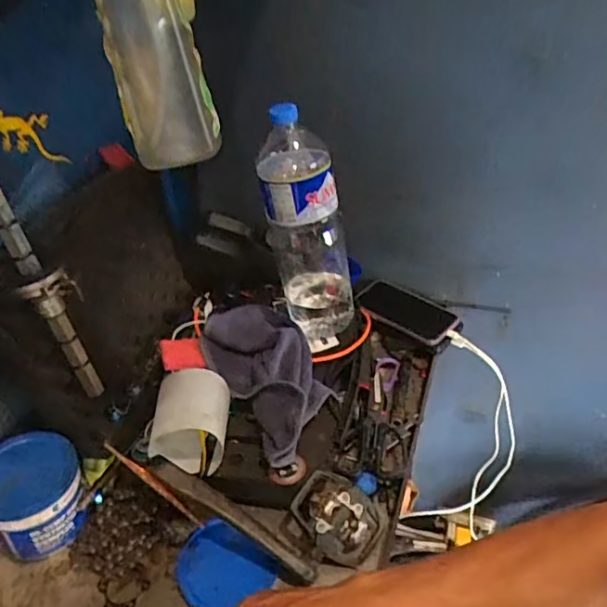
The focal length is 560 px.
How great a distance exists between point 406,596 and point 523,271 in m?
0.619

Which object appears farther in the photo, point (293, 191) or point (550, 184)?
point (550, 184)

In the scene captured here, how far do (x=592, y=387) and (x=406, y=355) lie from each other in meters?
0.324

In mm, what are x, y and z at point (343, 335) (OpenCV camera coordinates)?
(56, 45, 786)

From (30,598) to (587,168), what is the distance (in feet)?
2.715

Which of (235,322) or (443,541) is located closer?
(235,322)

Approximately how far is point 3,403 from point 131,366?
0.552 feet

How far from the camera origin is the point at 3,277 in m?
0.537

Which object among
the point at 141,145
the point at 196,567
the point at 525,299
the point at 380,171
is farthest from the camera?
the point at 525,299

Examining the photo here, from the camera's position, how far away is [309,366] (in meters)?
0.710

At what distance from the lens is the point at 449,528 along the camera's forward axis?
1184 millimetres

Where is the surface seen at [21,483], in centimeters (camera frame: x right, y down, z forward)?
(-28.9, 18.4, 57.7)

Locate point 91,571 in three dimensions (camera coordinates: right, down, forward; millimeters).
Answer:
(-222, 280, 589)

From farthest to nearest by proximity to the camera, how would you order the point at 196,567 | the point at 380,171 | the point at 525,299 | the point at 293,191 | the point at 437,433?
the point at 437,433
the point at 525,299
the point at 380,171
the point at 293,191
the point at 196,567

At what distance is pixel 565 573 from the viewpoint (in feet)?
1.265

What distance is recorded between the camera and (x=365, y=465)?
2.238 feet

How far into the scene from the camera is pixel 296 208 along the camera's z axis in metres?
0.661

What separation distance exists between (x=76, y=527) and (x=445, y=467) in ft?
2.403

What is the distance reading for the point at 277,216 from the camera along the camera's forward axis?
2.226 feet

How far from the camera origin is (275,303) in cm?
85.7

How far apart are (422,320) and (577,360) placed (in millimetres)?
253

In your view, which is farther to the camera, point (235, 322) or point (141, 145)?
point (235, 322)

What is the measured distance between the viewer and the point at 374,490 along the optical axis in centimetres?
63.8
